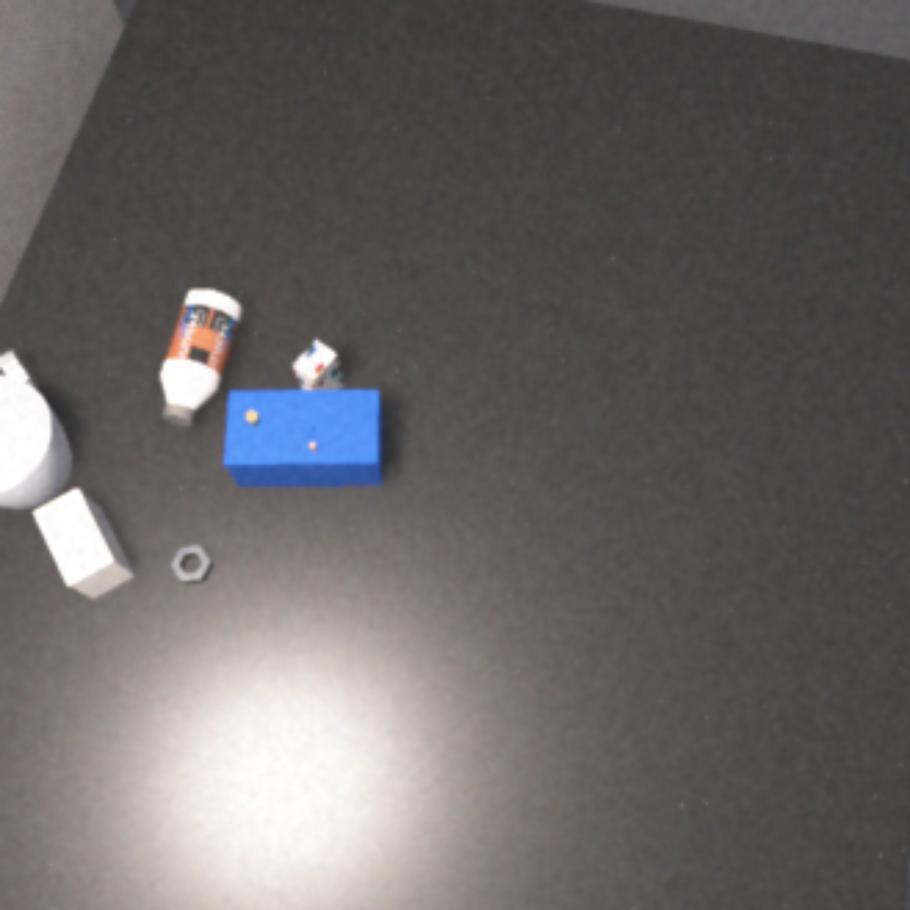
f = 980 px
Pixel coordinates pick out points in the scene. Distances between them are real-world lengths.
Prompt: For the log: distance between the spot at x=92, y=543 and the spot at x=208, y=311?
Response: 254 mm

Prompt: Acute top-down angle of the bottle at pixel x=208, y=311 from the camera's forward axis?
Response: 9 deg

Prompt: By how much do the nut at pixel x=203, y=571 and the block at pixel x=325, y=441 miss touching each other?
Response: 70 mm

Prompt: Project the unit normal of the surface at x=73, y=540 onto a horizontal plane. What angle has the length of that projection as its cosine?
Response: 88 deg

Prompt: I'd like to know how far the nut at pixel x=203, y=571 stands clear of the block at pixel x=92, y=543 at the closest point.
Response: 39 mm

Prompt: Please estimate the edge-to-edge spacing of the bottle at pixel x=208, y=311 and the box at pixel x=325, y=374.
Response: 82 mm

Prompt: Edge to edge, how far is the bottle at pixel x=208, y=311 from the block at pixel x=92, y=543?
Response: 104 mm

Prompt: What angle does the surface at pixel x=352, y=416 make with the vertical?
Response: 90 deg

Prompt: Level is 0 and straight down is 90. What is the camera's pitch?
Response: 72 deg

